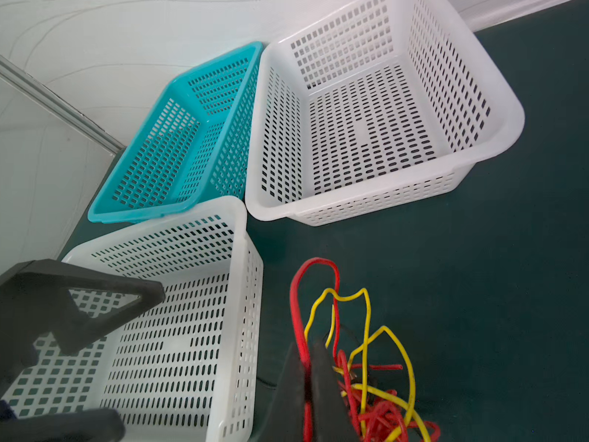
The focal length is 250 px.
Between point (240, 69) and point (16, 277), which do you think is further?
point (240, 69)

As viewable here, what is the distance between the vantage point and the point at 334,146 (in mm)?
396

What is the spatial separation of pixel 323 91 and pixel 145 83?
0.439 m

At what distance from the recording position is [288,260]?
34.7 centimetres

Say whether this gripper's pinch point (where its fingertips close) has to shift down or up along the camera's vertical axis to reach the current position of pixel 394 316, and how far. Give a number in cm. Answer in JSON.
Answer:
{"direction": "down", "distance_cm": 4.6}

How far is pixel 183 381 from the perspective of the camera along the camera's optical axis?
1.097 ft

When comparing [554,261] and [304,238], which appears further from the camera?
[304,238]

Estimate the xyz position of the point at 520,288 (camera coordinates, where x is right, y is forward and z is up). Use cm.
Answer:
(20.8, 21.8, -5.8)

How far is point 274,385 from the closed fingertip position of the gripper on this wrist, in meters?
0.028

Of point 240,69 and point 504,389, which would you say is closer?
point 504,389

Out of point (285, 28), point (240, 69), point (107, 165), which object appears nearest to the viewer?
point (285, 28)

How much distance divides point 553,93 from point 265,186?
364mm

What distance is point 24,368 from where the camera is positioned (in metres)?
0.177

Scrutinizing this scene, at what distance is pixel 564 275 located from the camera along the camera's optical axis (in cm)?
20.7

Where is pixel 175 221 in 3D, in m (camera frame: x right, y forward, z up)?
(-0.153, 0.330, 0.000)

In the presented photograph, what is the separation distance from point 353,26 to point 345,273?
1.237 feet

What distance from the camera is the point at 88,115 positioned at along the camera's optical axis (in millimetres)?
726

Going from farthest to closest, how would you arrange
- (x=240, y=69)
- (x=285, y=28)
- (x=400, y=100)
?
(x=240, y=69) > (x=285, y=28) > (x=400, y=100)

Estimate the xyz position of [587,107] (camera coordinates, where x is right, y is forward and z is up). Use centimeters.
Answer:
(32.8, 25.4, 11.9)

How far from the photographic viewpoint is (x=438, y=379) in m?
0.220

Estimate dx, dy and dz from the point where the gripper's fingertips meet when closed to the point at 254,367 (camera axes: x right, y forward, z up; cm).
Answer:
(-4.8, 19.5, -10.9)

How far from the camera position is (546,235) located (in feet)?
0.737

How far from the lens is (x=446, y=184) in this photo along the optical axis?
25.6 cm

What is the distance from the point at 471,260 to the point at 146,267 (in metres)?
0.457

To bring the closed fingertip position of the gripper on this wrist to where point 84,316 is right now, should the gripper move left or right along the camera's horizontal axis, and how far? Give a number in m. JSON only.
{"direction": "left", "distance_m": 0.154}

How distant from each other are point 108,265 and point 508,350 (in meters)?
0.531

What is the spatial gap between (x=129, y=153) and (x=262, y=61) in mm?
300
